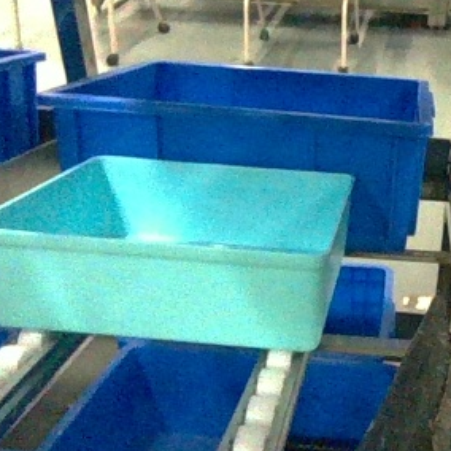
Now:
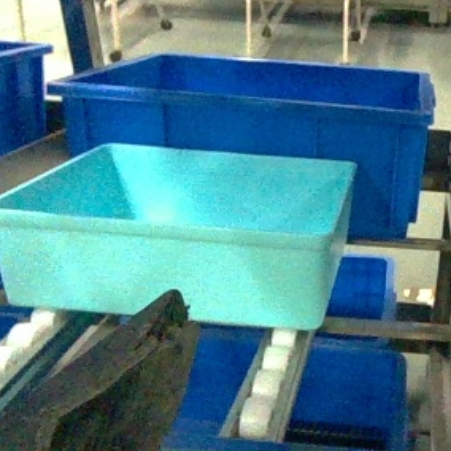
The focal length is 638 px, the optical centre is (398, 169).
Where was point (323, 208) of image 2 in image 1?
[319, 223]
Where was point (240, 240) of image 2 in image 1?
[233, 259]
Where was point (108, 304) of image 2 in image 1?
[97, 324]
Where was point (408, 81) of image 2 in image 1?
[407, 90]
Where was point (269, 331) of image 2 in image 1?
[264, 352]
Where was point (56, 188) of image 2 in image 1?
[44, 204]
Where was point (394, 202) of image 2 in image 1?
[393, 214]
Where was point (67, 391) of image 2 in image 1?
on the gripper
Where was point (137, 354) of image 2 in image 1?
on the gripper
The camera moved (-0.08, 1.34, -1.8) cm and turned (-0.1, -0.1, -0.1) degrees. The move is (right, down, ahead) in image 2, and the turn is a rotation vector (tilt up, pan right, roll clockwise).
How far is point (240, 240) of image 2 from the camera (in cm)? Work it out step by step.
Match in image 1: (233, 259)
Lens distortion: small
Without the rotation = (233, 259) rotated by (0.1, 0.1, 0.1) degrees = (234, 258)
Parallax in y = 258 - 240 = 18 px
Pixels from centre = 258 - 169 = 89 px
Depth = (focal length × move down - pixels from centre × move ahead) / parallax = (638 × 1.34 - 89 × (-1.8)) / 18 = (854.92 - (-160.2)) / 18 = 1015.12 / 18 = 56.4 cm
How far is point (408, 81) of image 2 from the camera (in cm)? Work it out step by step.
Match in image 1: (407, 90)
Lens distortion: small
Without the rotation = (407, 90) rotated by (0.1, 0.1, 0.1) degrees = (408, 89)
Parallax in y = 89 - 81 = 8 px, too small to triangulate
Estimated depth ≈ 111.0 cm
